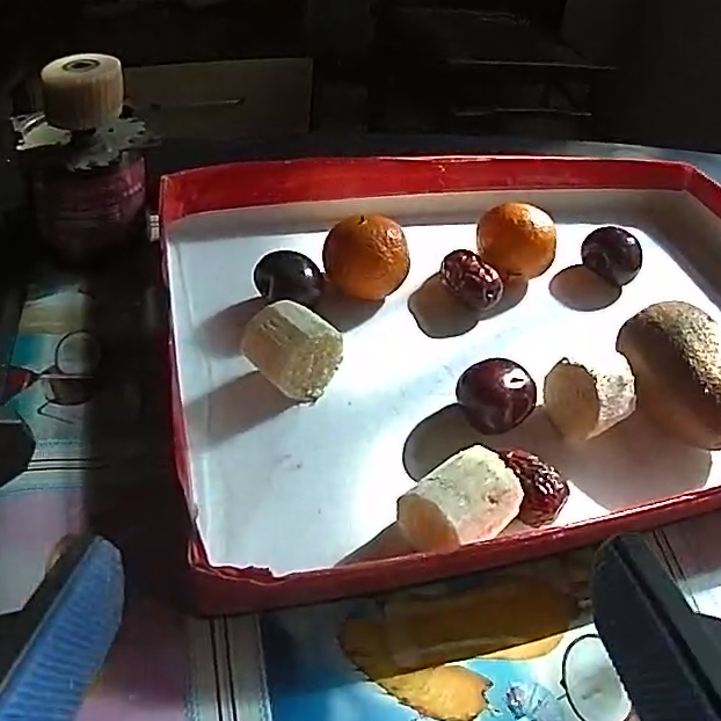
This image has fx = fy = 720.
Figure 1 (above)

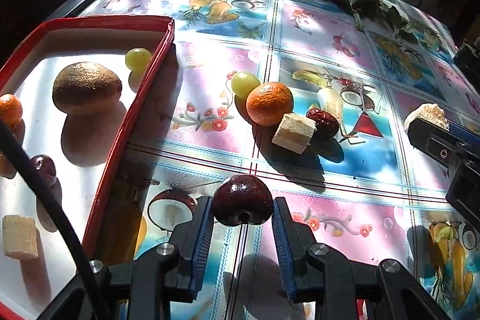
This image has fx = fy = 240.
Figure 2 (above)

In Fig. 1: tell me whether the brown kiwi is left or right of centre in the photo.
right
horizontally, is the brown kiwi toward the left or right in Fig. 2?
left
